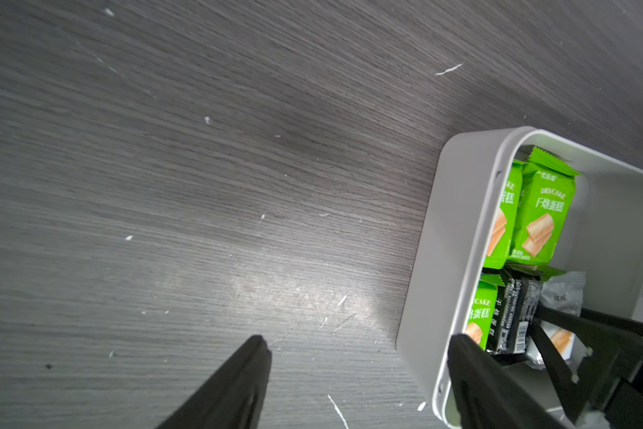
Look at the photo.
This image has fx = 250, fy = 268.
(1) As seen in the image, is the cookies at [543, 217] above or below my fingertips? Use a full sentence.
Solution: The cookies at [543, 217] appears above the fingertips in the image.
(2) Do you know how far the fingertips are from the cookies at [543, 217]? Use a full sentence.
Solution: Right now, the cookies at [543, 217] is 18 cm from the gripper tips.
